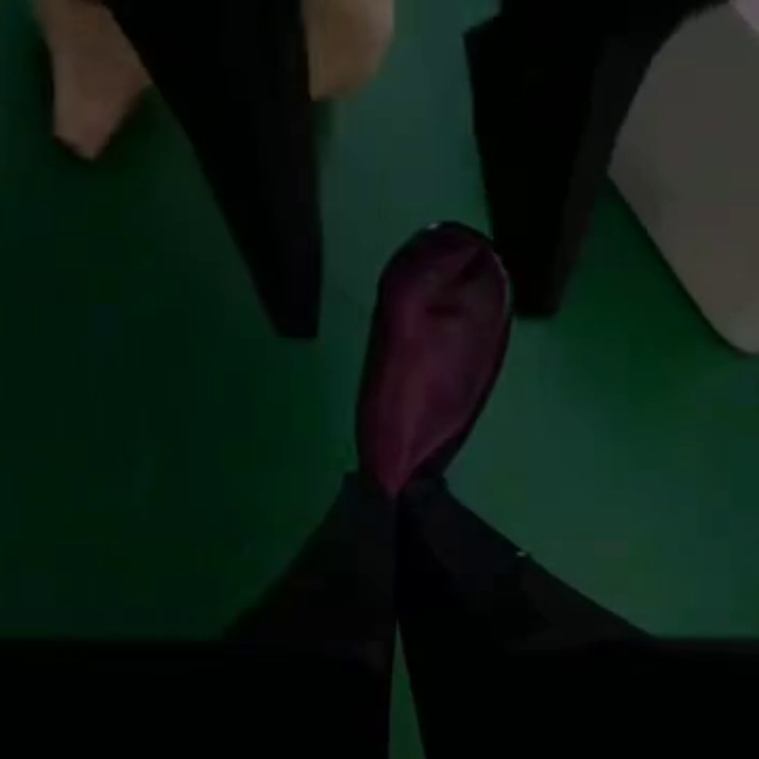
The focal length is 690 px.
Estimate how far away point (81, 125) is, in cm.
16.4
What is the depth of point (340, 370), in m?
0.179
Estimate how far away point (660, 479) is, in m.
0.224
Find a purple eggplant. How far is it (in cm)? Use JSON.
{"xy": [435, 346], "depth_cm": 10.6}
